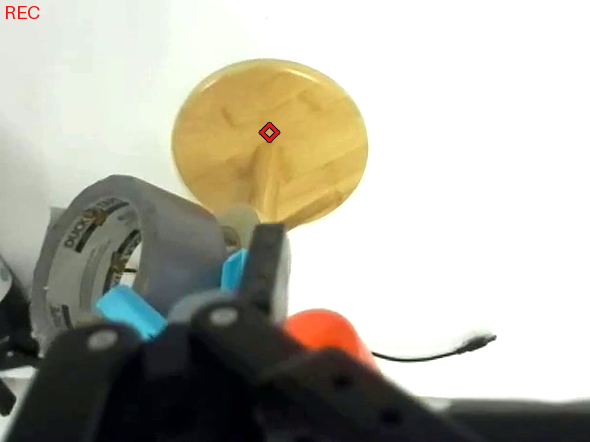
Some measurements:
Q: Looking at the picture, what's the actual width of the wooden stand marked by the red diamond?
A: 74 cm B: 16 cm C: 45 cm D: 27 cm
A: B
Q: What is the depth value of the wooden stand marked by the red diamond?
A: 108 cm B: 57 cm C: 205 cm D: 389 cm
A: B
